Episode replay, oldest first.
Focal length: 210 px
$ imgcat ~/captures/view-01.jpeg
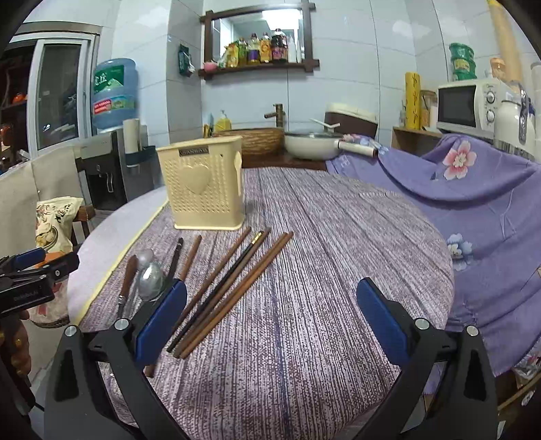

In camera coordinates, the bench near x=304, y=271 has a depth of 0.261m.
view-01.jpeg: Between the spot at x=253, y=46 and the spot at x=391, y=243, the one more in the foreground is the spot at x=391, y=243.
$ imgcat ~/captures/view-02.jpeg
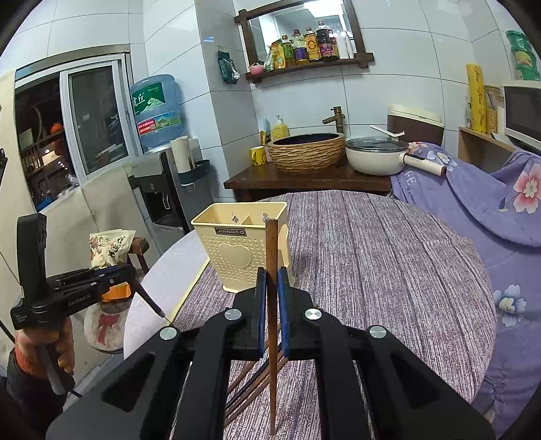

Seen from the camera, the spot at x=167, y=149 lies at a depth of 0.888m.
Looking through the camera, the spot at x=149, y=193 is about 1.060m away.
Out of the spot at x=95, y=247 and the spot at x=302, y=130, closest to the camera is the spot at x=95, y=247.
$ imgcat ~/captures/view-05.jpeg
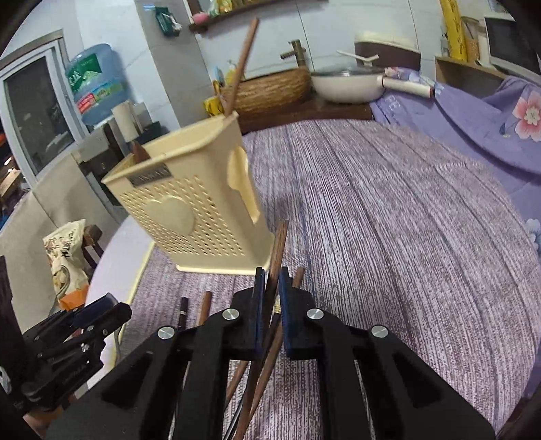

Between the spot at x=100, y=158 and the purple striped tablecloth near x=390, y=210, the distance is 1.076m.
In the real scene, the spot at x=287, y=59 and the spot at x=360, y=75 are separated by 0.547m, point to point.
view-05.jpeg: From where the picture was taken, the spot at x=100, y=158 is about 0.700m away.
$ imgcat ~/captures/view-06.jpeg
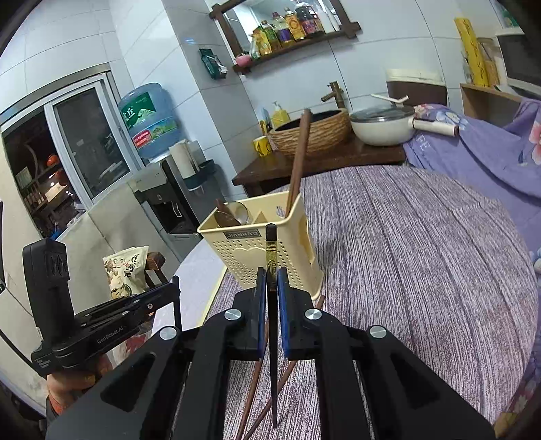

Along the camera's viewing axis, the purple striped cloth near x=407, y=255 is 0.289m out.
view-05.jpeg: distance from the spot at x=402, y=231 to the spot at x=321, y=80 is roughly 0.610m
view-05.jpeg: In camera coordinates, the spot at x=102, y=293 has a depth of 0.262m.
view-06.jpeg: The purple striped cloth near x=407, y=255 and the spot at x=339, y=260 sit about 0.121m from each other.
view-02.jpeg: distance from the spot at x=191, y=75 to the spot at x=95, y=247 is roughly 0.949m
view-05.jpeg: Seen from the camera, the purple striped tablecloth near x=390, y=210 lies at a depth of 0.240m.
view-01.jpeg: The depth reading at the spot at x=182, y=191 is 0.340m.
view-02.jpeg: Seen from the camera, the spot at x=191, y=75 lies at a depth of 0.869m.
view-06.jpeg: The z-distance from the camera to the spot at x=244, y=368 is 0.238m.
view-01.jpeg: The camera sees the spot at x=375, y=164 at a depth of 0.754m.
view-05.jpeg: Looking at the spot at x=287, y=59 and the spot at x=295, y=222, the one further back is the spot at x=287, y=59.
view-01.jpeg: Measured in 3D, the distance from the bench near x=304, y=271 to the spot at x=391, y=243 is 0.160m.
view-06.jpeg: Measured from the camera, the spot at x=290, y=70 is 0.976m away.
